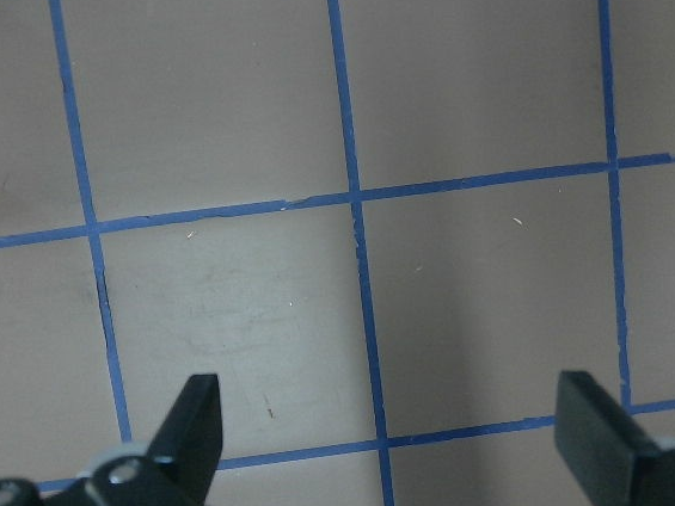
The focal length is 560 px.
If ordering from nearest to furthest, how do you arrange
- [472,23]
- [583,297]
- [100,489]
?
[100,489]
[472,23]
[583,297]

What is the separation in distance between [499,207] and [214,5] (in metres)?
0.312

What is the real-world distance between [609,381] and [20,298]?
1.832 ft

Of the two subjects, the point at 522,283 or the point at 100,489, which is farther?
the point at 522,283

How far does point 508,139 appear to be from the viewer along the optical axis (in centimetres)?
50.6

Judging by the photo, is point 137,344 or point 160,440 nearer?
point 160,440

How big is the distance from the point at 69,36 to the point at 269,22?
0.174 meters

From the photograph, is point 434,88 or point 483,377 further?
point 483,377

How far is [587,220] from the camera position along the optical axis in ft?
1.693

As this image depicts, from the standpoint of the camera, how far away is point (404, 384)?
1.745ft

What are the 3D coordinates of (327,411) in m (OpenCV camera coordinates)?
(-0.009, 0.151, 0.534)

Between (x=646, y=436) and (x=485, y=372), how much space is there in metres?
0.437

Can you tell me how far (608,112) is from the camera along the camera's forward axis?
504 millimetres

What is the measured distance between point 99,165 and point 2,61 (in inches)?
4.74

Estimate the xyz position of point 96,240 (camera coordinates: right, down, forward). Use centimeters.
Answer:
(-21.9, -1.1, 51.0)

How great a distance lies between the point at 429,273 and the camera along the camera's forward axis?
51.9 centimetres

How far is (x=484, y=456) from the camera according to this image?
542mm

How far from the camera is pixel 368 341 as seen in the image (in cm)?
52.6

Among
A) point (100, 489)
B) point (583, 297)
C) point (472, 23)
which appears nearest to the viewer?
point (100, 489)

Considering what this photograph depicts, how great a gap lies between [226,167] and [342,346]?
19.7 cm

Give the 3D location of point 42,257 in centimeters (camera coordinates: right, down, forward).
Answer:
(-26.8, 0.4, 51.1)

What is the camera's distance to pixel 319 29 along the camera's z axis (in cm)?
49.2

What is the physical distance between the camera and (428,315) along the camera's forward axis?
0.524 meters
